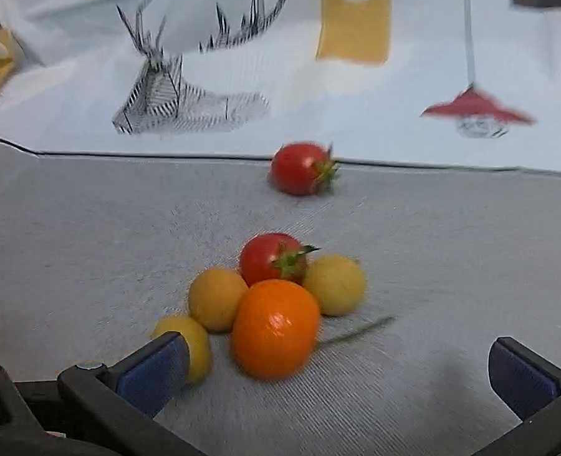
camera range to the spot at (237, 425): 16.7 centimetres
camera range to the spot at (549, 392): 8.7 centimetres
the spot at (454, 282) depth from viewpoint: 20.3 centimetres
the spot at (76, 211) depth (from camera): 27.4 centimetres
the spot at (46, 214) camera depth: 27.5 centimetres
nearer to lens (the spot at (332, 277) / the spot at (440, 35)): the spot at (332, 277)
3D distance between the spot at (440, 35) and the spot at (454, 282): 25.0 centimetres
